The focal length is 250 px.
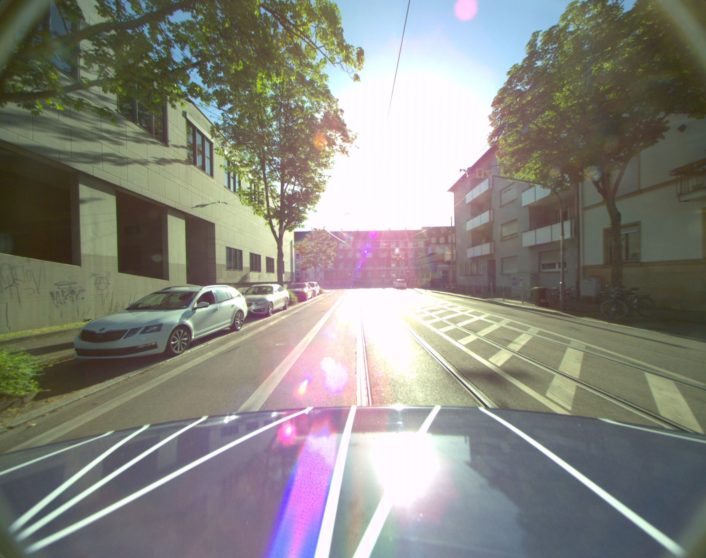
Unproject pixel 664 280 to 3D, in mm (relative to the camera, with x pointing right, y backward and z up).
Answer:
(12180, -9746, 50)

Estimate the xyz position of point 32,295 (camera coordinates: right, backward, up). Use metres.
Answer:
(-9.27, -7.13, -0.40)

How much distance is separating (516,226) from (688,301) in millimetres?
11118

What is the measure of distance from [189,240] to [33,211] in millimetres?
6566

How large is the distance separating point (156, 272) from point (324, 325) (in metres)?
14.3

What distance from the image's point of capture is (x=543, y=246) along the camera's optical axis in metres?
16.0

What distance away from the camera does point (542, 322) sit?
923cm

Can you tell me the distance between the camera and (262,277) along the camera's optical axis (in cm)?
2398

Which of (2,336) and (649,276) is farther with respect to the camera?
(649,276)

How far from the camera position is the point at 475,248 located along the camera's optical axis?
24.5 metres

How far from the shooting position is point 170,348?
17.1ft

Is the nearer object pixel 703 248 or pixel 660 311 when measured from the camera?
pixel 703 248

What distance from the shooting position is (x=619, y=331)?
784 centimetres

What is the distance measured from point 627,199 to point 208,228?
22.2 meters

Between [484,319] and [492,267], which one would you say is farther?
[492,267]

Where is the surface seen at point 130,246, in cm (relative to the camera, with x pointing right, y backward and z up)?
(-1491, -1650, 236)

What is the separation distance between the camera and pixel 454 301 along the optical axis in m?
17.9

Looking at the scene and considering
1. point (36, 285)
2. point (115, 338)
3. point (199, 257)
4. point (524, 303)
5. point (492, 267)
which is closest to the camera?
point (115, 338)

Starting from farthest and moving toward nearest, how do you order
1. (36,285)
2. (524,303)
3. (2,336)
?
1. (524,303)
2. (36,285)
3. (2,336)

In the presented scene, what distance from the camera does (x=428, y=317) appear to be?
414 inches

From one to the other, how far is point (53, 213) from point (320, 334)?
16.7 m

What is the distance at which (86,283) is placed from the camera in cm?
858

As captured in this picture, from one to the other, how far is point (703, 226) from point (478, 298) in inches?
450
